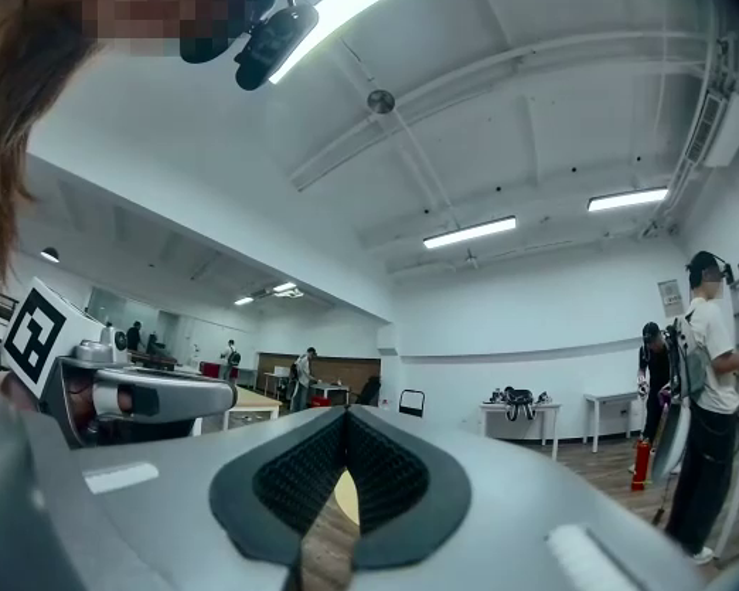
depth separation the spot at pixel column 326, row 163 to the spot at pixel column 496, row 367 = 0.73 meters
farther object (the spot at pixel column 247, row 289 | the spot at pixel column 415, row 162) = the spot at pixel column 247, row 289
the spot at pixel column 537, row 328 depth (from camera) = 2.69 meters
the spot at pixel column 247, row 289 to the spot at pixel column 514, row 210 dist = 5.97 meters
